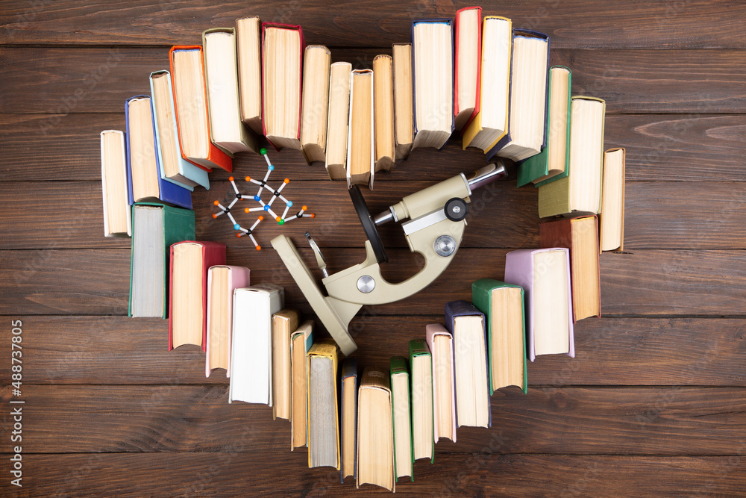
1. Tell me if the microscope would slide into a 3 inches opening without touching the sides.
no
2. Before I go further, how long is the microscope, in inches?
10.4
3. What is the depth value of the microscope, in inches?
18.3
